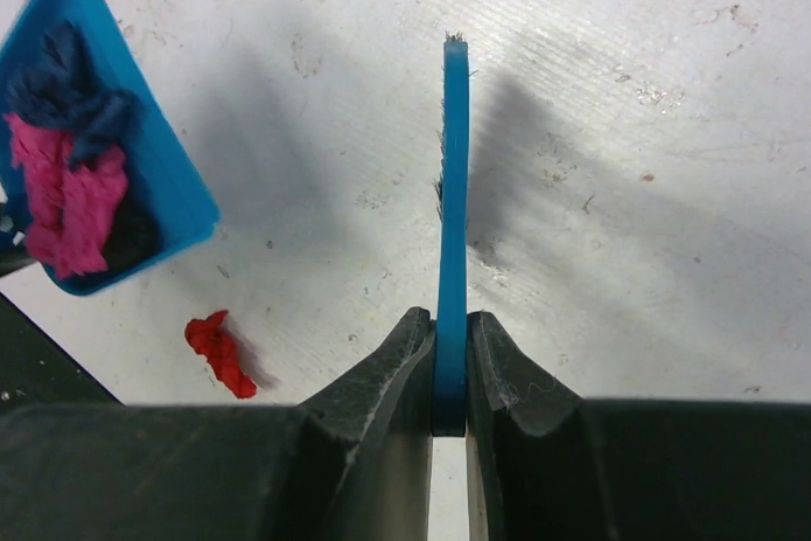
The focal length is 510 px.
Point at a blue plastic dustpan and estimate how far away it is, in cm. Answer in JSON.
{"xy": [169, 189], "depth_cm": 21.6}
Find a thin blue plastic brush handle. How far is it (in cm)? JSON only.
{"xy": [451, 310], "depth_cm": 12.6}
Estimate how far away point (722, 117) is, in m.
0.214
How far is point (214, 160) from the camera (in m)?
0.318
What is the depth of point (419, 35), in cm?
25.7
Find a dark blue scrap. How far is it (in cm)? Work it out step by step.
Location: (60, 102)
Edges: (37, 63), (118, 140)
Size in the image = √((118 − 37)² + (140 − 63)²) = 112 px
Actual size ≈ 4.8 cm
Distance = focal length × actual size / size in the image = 510 × 4.8 / 112 = 21.9 cm
